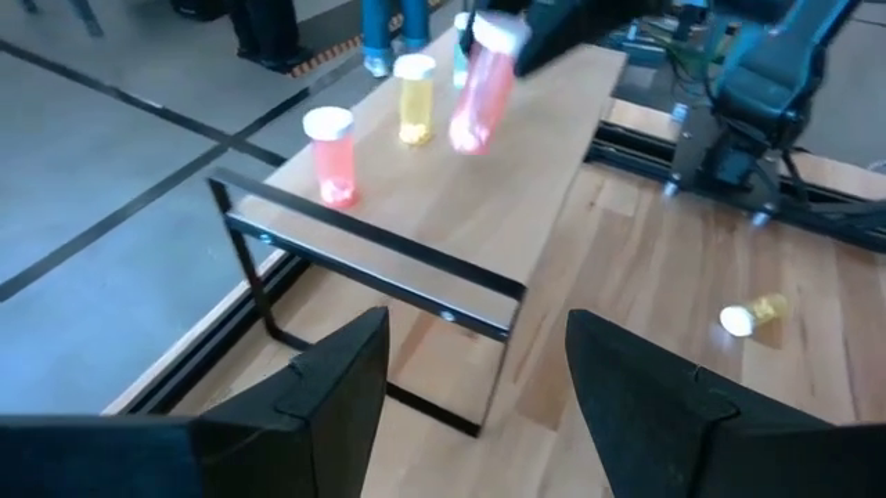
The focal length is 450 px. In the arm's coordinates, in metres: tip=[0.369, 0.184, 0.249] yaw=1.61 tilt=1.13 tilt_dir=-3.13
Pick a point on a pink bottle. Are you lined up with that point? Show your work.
Pink bottle: at (500, 28)
Going straight down, the gripper lands: below the picture
Gap right in the picture: about 0.014 m
Gap up in the picture: about 0.147 m
Picture right, in the arm's axes = (cos(yaw), sin(yaw)) = (cos(1.61), sin(1.61)) = (-0.039, 0.999)
Picture up, in the arm's axes = (-sin(yaw), cos(yaw)) = (-0.999, -0.039)
Move = gap right * picture right + gap up * picture up = 0.014 * (-0.039, 0.999) + 0.147 * (-0.999, -0.039) = (-0.147, 0.008) m
Target = tip + move = (0.369, 0.184) + (-0.147, 0.008) = (0.222, 0.192) m
Length of the move = sqrt((-0.147)^2 + 0.008^2) = 0.147 m
Lined up (within 0.02 m)? 0.147 >= 0.02, so no
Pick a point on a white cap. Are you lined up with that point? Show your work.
White cap: at (327, 122)
Going straight down, the gripper lands: below the picture
Gap right in the picture: about -0.077 m
Gap up in the picture: about 0.176 m
Picture right, in the arm's axes = (cos(yaw), sin(yaw)) = (cos(1.61), sin(1.61)) = (-0.039, 0.999)
Picture up, in the arm's axes = (-sin(yaw), cos(yaw)) = (-0.999, -0.039)
Move = gap right * picture right + gap up * picture up = -0.077 * (-0.039, 0.999) + 0.176 * (-0.999, -0.039) = (-0.173, -0.084) m
Target = tip + move = (0.369, 0.184) + (-0.173, -0.084) = (0.196, 0.100) m
Length of the move = sqrt((-0.173)^2 + (-0.084)^2) = 0.192 m
Lined up (within 0.02 m)? 0.192 >= 0.02, so no
